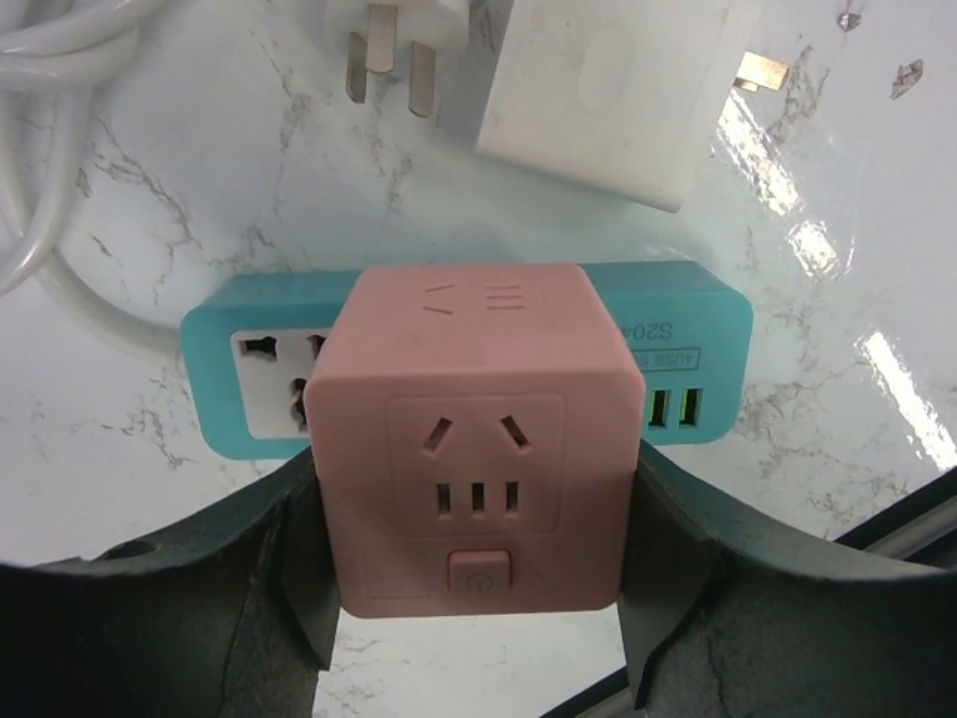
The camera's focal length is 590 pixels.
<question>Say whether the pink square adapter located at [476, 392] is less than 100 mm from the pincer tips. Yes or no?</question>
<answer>Yes.</answer>
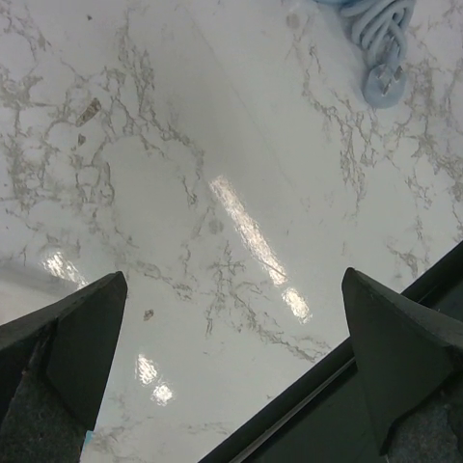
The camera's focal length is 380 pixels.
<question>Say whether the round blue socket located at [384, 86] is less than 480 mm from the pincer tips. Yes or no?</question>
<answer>Yes.</answer>
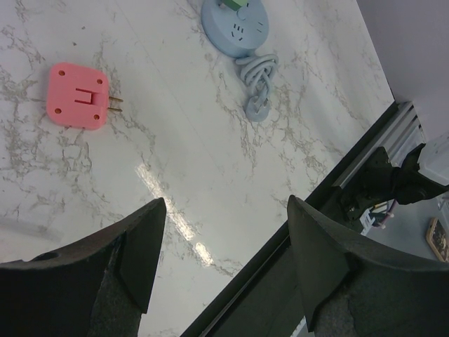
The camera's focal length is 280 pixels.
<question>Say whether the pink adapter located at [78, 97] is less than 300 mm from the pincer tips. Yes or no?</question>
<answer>Yes.</answer>
